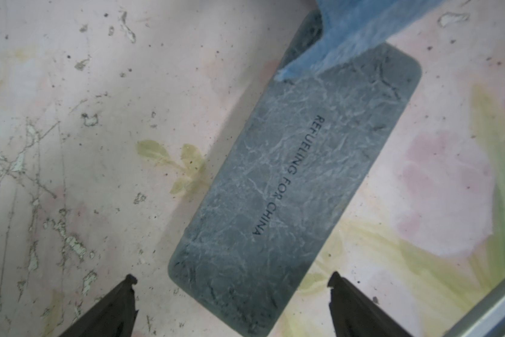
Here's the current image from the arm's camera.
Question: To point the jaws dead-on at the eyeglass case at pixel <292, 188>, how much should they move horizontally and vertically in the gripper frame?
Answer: It's 30 millimetres right and 35 millimetres up.

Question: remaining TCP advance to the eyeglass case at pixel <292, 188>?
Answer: 29 millimetres forward.

